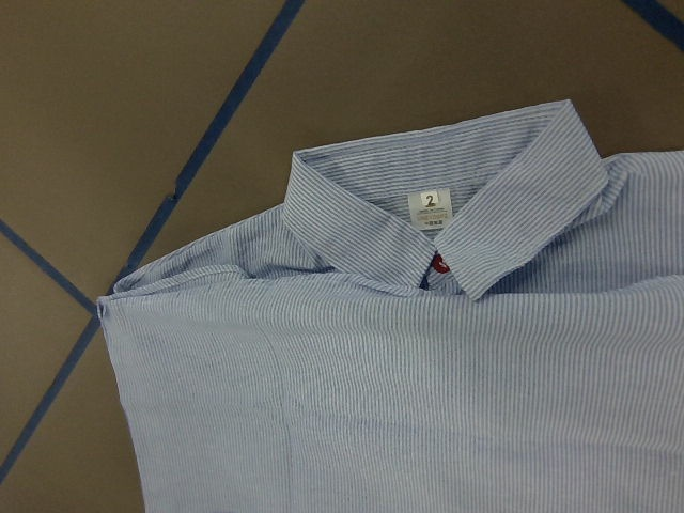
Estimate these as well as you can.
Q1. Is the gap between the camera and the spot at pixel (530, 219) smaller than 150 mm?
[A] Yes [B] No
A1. B

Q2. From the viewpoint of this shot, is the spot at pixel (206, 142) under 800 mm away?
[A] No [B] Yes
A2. B

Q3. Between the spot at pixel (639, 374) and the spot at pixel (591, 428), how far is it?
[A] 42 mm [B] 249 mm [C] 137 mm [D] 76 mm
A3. A

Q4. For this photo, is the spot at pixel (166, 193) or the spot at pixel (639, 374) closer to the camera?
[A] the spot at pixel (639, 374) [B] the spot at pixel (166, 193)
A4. A

